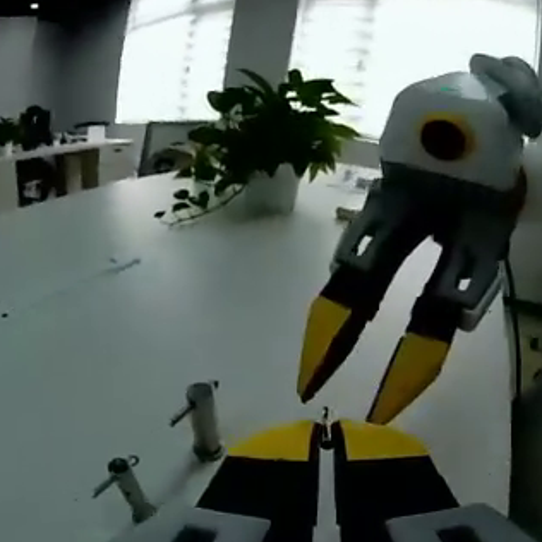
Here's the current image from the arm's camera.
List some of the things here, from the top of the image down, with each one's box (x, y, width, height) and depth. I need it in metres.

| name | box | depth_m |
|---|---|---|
| green potted plant | [156, 69, 202, 154] | 0.799 |
| black mesh chair | [137, 120, 74, 57] | 1.891 |
| metal cylinder with pin | [170, 381, 53, 80] | 0.218 |
| metal cylinder with pin | [93, 455, 63, 68] | 0.153 |

